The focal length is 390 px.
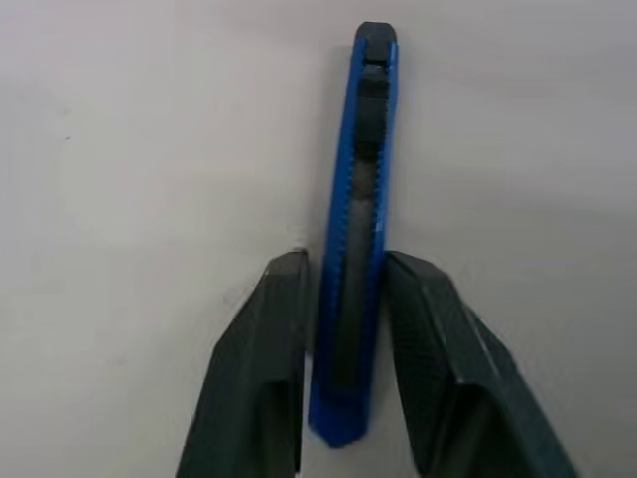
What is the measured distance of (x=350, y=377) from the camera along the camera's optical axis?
8.8cm

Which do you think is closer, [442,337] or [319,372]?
[442,337]

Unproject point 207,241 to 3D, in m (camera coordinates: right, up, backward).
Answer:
(-0.029, 0.000, -0.104)

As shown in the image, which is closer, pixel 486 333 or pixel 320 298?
pixel 486 333

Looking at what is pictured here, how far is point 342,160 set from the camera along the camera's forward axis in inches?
3.80

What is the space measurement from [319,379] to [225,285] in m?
0.034

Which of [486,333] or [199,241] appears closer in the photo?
[486,333]

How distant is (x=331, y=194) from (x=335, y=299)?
0.027m

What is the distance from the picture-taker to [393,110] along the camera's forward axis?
109 millimetres

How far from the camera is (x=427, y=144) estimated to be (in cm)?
11.0

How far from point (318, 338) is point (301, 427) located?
23 mm

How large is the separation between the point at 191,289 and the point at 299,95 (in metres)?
0.063

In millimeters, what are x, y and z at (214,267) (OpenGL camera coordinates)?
(-27, -7, -102)

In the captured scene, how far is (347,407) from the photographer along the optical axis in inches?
3.40

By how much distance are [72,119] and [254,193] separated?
6.0cm

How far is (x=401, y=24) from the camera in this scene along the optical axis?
117mm

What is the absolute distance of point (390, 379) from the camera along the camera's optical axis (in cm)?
9.2

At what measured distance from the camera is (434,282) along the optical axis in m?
0.074

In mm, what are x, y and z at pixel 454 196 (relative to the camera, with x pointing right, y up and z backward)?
(37, 12, -106)

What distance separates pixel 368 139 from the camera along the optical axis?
96 millimetres
